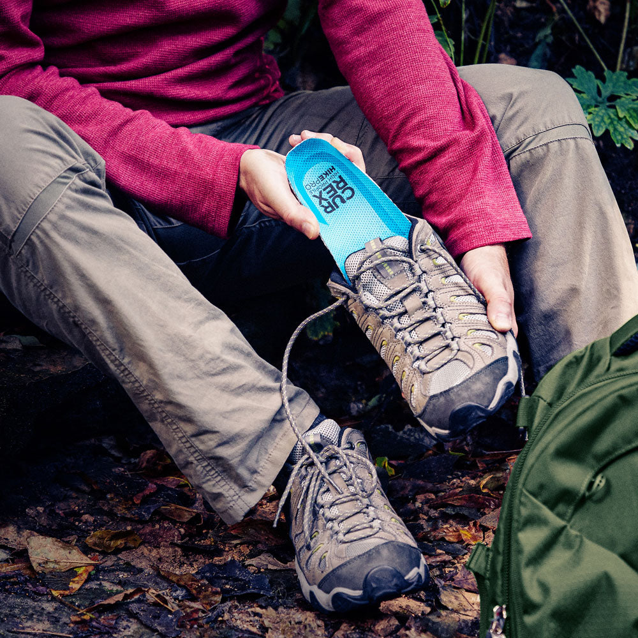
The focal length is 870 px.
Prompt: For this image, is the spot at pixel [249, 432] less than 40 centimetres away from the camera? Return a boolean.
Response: False

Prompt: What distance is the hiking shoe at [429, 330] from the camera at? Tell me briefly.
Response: Its depth is about 79.7 centimetres.

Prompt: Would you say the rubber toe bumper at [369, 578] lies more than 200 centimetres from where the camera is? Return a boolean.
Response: False

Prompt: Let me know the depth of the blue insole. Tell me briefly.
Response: About 90.0 centimetres.

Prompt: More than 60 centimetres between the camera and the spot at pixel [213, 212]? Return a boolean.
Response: True

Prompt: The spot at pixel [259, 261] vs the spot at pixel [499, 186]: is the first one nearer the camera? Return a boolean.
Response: False

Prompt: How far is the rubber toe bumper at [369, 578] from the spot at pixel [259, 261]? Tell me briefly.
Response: My estimate is 42.4 centimetres.

